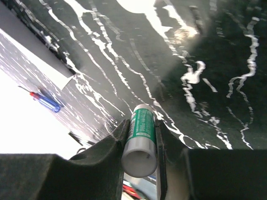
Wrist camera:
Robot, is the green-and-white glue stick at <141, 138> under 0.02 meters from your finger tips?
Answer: no
